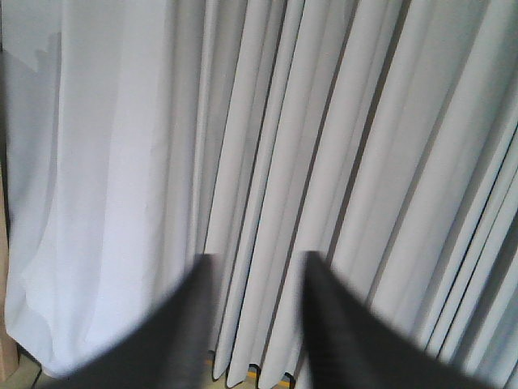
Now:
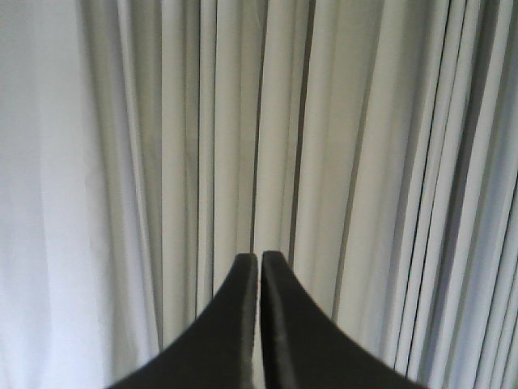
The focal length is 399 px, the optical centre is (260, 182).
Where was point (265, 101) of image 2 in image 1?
[335, 103]
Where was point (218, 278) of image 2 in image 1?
[256, 263]
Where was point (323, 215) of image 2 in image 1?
[369, 225]
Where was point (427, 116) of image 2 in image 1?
[502, 147]
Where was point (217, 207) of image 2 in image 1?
[267, 197]
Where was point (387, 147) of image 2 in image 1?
[451, 171]
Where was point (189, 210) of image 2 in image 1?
[240, 193]
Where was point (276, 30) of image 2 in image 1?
[360, 34]
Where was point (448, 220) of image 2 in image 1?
[499, 255]
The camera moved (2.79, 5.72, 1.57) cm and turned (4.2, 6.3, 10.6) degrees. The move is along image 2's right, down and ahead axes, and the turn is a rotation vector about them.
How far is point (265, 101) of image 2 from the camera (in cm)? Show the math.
Same point in image 1: (335, 103)
Lens distortion: small
Corrected for the turn = (335, 103) rotated by (-4.2, -6.3, -10.6) degrees = (277, 126)
Disparity in y = 126 - 101 = 25 px
Pixels from centre = 126 - 182 = -56 px
Depth = (focal length · move down - pixels from centre · move ahead) / disparity = (399 · 5.72 - (-56) · 1.57) / 25 = (2282.28 - (-87.92)) / 25 = 2370.2 / 25 = 94.8 cm
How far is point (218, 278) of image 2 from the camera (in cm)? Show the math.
Same point in image 1: (256, 263)
Lens distortion: small
Corrected for the turn = (256, 263) rotated by (-4.2, -6.3, -10.6) degrees = (230, 298)
Disparity in y = 298 - 278 = 20 px
Pixels from centre = 298 - 182 = 116 px
Depth = (focal length · move down - pixels from centre · move ahead) / disparity = (399 · 5.72 - 116 · 1.57) / 20 = (2282.28 - 182.12) / 20 = 2100.16 / 20 = 105.0 cm
